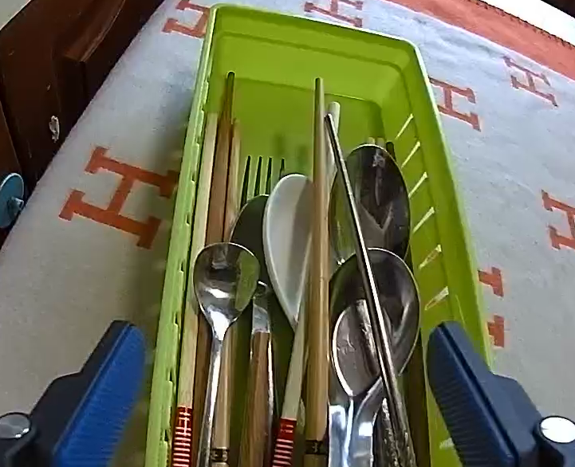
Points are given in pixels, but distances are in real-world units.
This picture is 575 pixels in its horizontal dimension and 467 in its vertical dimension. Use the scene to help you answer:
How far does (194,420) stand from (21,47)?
21.7 centimetres

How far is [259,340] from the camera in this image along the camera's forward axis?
17.9 cm

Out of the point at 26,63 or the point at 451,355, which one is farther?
the point at 26,63

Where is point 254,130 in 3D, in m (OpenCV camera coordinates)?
(-0.017, -0.055, 0.256)

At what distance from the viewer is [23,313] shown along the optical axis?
17.9 cm

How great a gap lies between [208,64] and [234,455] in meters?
0.17

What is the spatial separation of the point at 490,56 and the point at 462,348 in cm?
34.5

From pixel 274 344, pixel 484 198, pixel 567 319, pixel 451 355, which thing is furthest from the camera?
pixel 484 198

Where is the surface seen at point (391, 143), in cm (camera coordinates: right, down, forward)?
(5.8, -4.9, 26.5)

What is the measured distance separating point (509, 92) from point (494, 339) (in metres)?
0.21

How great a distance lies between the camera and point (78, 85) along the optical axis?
334mm

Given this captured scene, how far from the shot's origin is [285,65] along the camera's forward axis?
0.884ft

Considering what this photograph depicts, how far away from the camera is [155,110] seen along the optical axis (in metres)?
0.25

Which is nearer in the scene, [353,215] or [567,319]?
[353,215]

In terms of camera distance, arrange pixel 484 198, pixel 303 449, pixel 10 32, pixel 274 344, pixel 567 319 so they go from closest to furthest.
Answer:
pixel 303 449, pixel 274 344, pixel 10 32, pixel 567 319, pixel 484 198

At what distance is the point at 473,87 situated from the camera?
332 millimetres

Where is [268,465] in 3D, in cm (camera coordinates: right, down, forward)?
(-0.7, 8.4, 16.4)

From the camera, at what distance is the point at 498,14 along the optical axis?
16.30 inches

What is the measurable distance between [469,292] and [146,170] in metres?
0.16

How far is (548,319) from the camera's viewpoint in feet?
0.78

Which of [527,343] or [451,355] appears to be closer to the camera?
[451,355]

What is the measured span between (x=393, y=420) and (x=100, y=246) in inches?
5.51

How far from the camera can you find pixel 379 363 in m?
0.18
